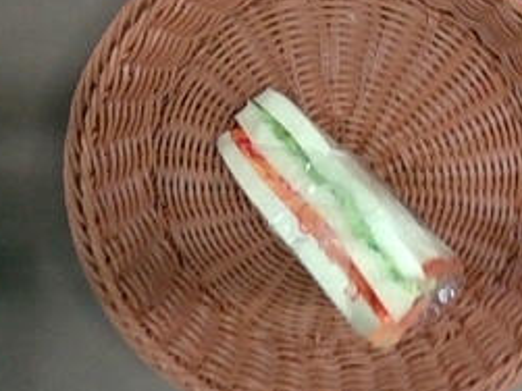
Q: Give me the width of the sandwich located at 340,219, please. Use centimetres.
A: 5.4 cm
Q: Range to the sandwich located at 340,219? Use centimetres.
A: 38.8 cm
